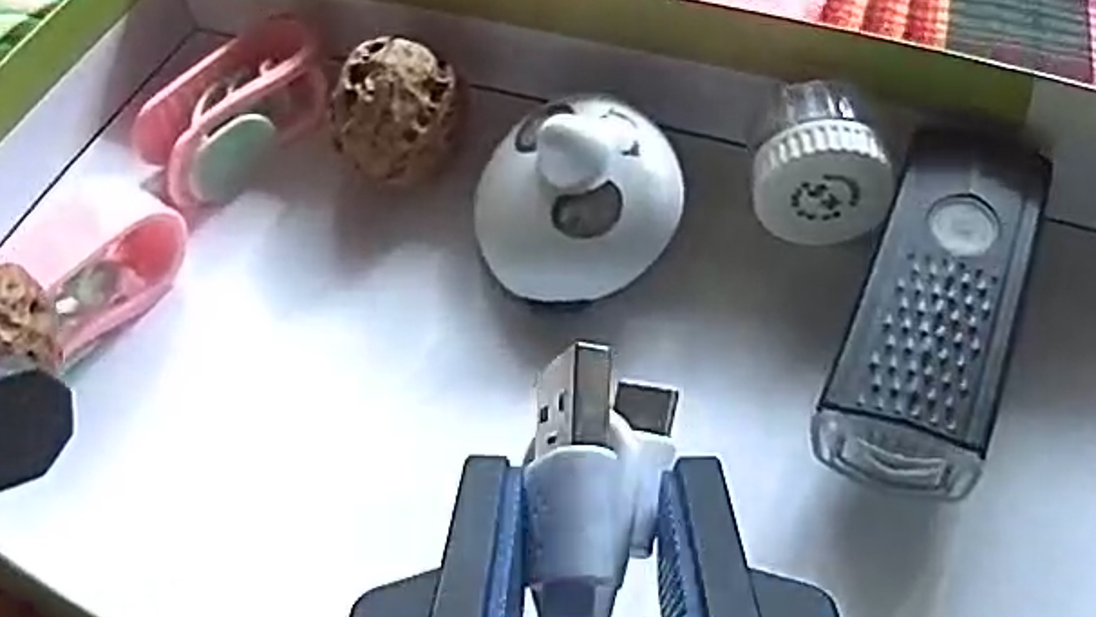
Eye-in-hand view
If the image is split into two equal columns numbered 0 and 1 from the right, which holds the box near (279,431), column 0 or column 1? column 1
Would a person facing the camera see the brown bumpy walnut shell near (400,104) to the left of the white round gadget near (822,178)? no
Trimming one side off the image so that the white round gadget near (822,178) is cut out, which side goes, the left or right? right
To move the box near (279,431) farther from the frame's centre, would a right or left pan of the camera help? right
